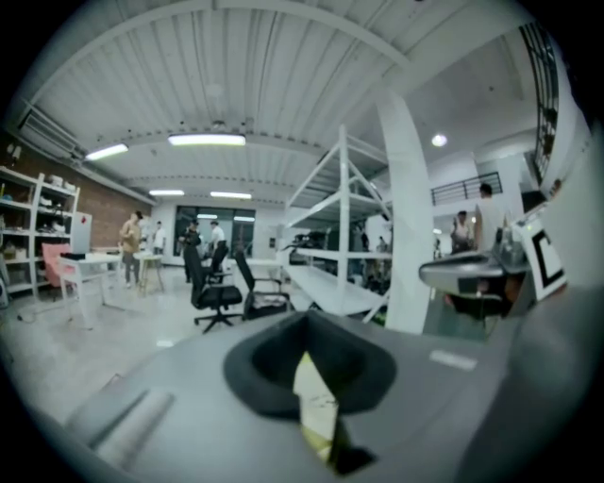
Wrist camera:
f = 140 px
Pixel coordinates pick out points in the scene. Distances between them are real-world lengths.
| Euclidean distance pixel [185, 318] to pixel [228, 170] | 3.33 m |
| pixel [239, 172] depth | 3.26 m |
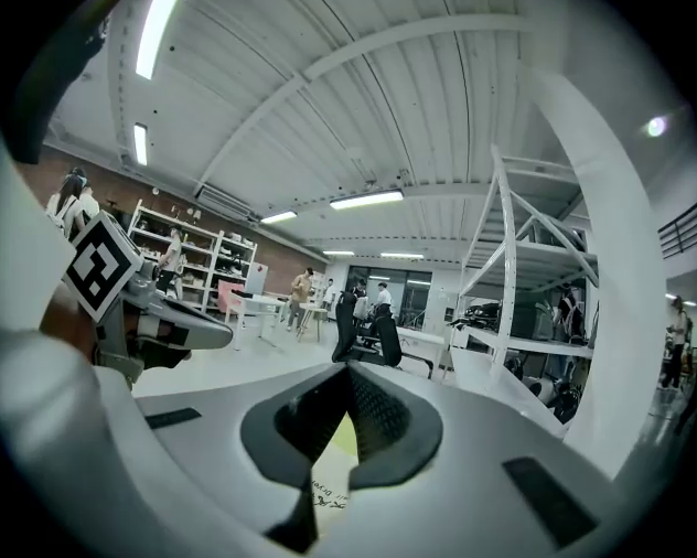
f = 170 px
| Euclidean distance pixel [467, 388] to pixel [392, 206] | 2.96 m |
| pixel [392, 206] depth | 2.95 m |
